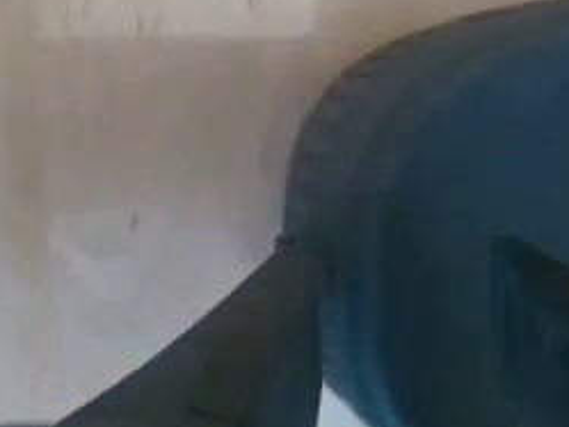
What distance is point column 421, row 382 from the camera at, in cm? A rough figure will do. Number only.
12
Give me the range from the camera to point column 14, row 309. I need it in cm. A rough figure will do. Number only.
13
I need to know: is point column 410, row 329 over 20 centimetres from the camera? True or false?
False.
